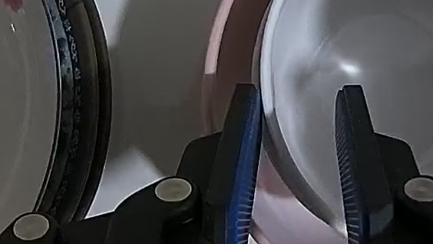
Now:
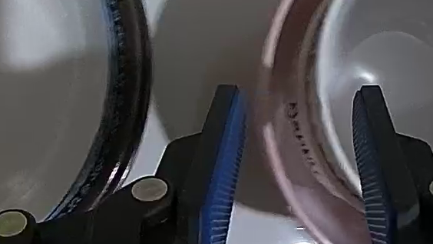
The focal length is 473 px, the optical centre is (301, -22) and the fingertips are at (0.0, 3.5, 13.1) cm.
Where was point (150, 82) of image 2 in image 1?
[111, 94]
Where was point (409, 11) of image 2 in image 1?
out of view
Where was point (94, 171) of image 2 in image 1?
[59, 193]
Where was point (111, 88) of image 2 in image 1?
[66, 105]
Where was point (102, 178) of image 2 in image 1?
[67, 199]
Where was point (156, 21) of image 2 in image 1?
[118, 22]
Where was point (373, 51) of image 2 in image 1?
[357, 39]
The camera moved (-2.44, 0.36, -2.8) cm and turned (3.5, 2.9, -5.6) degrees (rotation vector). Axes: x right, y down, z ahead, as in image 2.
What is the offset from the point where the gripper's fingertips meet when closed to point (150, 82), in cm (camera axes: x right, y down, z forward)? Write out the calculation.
Match in image 1: (111, 94)
Lens distortion: too large to triangulate
Depth ≈ 20.0 cm
Right of the camera ≈ -6.7 cm
Down from the camera ≈ 4.6 cm
Offset = (right, down, depth) - fingertips = (-6.7, 4.6, 20.0) - (0.0, 3.5, 13.1) = (-6.7, 1.1, 6.9) cm
Between the fingers? no
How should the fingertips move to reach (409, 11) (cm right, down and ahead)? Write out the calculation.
Match in image 1: out of view, so can't triangulate
Depth ≈ 20.2 cm
Right of the camera = (x - centre x) * depth / focal length = (409 - 301) * 20.2 / 473 = 4.6 cm
Down from the camera = (y - centre y) * depth / focal length = (11 - (-22)) * 20.2 / 473 = 1.4 cm
Offset = (right, down, depth) - fingertips = (4.6, 1.4, 20.2) - (0.0, 3.5, 13.1) = (4.6, -2.1, 7.1) cm
Between the fingers? no
